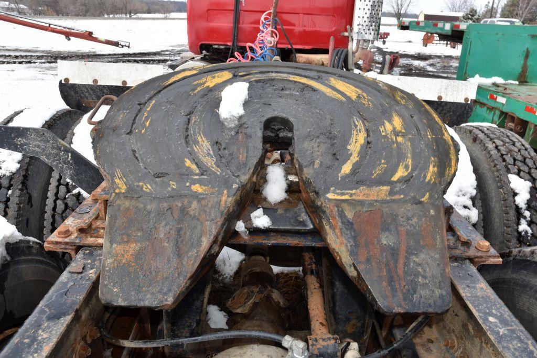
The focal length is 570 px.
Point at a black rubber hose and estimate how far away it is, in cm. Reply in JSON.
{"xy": [191, 339], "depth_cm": 125.2}
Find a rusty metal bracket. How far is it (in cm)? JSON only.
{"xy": [82, 225], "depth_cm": 136.6}
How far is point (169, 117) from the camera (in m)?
1.380
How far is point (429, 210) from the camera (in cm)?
126.7
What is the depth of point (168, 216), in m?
1.237
